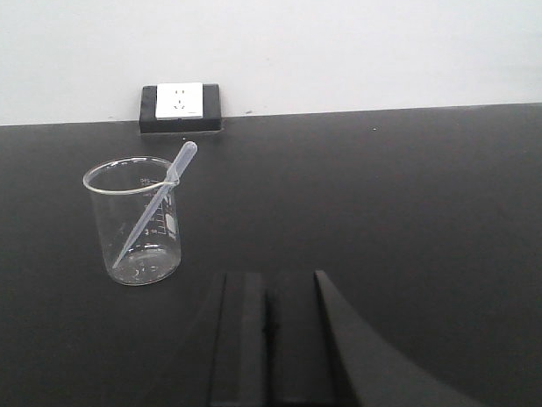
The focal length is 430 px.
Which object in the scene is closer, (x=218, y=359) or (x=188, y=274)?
(x=218, y=359)

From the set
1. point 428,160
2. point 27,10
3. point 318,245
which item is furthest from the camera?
point 27,10

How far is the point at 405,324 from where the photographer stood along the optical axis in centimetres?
34.1

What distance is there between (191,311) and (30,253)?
0.205 meters

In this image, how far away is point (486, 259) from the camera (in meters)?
0.416

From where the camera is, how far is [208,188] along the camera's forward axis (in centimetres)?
58.0

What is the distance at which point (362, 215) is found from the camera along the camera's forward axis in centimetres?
50.1

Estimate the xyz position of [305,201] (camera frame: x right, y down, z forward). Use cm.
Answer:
(4.3, -0.2, 53.7)

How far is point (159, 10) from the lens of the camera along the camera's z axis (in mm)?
785

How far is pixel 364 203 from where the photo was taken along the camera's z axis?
20.77 inches

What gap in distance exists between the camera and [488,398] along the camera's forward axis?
28.0cm

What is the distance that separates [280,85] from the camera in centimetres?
87.2

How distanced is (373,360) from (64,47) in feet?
2.903

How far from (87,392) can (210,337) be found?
251 millimetres

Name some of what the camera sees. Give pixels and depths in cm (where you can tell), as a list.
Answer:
- transparent chemical (158,198)
- socket (179,104): 80.7 cm
- clear glass beaker (132,221)

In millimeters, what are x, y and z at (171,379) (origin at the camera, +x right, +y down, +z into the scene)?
(-17, 30, 76)

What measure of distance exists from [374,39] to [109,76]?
521mm

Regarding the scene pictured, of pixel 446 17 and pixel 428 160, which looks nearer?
pixel 428 160
